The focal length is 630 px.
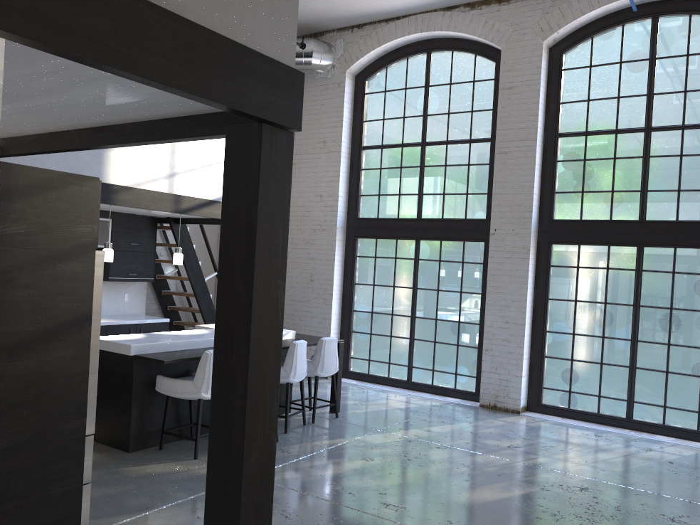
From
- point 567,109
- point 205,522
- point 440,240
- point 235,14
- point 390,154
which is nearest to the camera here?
point 235,14

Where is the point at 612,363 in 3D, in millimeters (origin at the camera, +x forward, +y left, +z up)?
(7731, -3226, -1245)

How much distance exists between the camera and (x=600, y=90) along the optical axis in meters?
7.94

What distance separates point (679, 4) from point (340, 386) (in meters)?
5.99

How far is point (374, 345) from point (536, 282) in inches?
106

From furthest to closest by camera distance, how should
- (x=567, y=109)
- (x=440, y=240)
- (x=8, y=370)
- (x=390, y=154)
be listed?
(x=390, y=154)
(x=440, y=240)
(x=567, y=109)
(x=8, y=370)

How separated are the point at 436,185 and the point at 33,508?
692 cm

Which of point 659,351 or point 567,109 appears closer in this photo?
point 659,351

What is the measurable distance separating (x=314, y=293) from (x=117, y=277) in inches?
117

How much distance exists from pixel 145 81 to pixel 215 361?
897 millimetres

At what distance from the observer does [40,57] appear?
1729 millimetres

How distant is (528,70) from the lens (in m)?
8.13

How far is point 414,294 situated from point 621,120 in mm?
3574

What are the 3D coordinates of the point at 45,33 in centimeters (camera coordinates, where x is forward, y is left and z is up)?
(136, 65, 49)

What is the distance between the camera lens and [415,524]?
14.2 feet

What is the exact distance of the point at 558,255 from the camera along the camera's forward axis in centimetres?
814

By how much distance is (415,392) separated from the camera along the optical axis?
909cm

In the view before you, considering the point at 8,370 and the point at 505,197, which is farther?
the point at 505,197

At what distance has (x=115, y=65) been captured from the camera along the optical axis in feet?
4.94

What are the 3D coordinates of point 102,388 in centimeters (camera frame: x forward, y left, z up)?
(576, 227, -115)

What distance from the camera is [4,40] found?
5.26 feet

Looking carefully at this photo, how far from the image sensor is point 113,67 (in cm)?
150

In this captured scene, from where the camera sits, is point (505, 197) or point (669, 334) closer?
point (669, 334)
